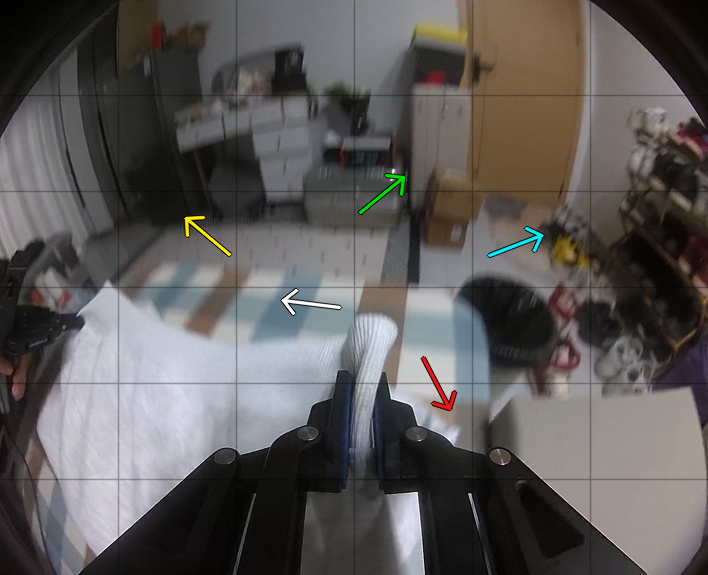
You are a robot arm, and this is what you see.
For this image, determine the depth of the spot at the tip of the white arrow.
1.3 feet

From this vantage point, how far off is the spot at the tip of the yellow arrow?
5.7 feet

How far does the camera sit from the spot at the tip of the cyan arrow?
4.2 feet

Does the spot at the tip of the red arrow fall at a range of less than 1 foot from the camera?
Yes

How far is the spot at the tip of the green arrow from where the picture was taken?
3.7 feet

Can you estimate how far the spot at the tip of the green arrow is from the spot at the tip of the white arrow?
3.3 feet

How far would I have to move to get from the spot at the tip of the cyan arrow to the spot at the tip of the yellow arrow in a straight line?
8.0 feet

